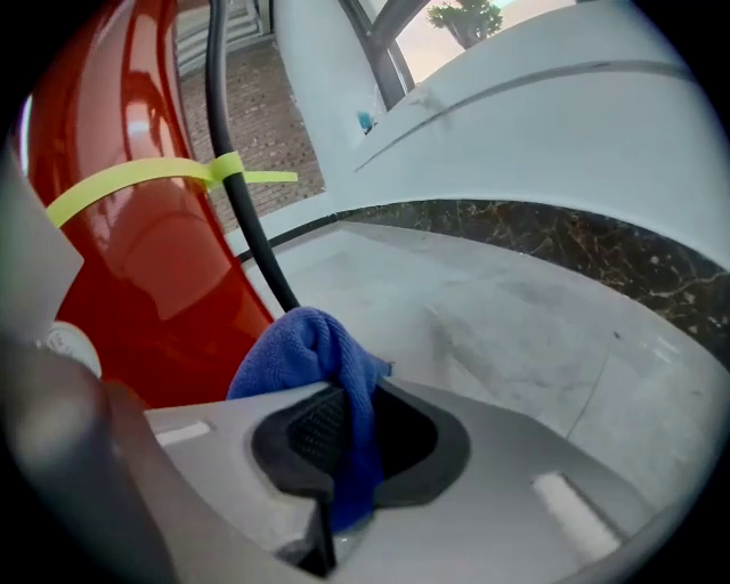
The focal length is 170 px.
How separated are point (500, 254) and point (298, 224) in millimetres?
1872

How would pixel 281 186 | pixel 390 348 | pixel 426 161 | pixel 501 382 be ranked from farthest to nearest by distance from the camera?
pixel 281 186 > pixel 426 161 > pixel 390 348 > pixel 501 382

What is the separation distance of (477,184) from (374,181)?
48.0 centimetres

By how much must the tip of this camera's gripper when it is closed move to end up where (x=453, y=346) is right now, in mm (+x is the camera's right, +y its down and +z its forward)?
(92, 0, 49)

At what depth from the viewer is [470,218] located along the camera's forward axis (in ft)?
1.084

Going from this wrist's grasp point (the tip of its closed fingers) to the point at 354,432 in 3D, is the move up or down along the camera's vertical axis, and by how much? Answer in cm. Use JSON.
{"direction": "down", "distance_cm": 2.8}

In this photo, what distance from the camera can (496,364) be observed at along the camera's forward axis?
124mm

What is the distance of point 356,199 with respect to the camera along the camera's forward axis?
914 mm

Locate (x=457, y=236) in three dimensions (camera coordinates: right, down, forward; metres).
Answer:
(0.224, -0.138, 0.387)

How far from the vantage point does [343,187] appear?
103.2 cm

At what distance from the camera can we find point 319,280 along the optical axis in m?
0.396

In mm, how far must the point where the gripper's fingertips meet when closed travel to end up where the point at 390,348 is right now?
78

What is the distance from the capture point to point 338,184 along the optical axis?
43.93 inches

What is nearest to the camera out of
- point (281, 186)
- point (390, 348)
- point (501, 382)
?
point (501, 382)

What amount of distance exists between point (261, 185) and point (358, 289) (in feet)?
6.254

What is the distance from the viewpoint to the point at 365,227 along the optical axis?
82.1cm

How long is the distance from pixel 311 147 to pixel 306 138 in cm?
12.1

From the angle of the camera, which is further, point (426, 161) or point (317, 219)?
point (317, 219)

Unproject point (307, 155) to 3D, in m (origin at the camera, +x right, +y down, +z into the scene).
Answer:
(-0.631, -1.437, 1.475)

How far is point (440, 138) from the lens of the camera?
288mm

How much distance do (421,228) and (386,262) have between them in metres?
0.231

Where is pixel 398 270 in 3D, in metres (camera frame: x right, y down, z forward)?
(0.060, -0.041, 0.325)

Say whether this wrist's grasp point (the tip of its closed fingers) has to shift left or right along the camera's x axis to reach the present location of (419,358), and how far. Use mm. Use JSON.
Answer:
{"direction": "right", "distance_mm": 57}

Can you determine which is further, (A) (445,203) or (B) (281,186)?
(B) (281,186)

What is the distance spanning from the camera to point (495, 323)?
15.9 centimetres

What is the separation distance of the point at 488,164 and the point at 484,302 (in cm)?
26.3

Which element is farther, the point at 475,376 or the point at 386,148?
the point at 386,148
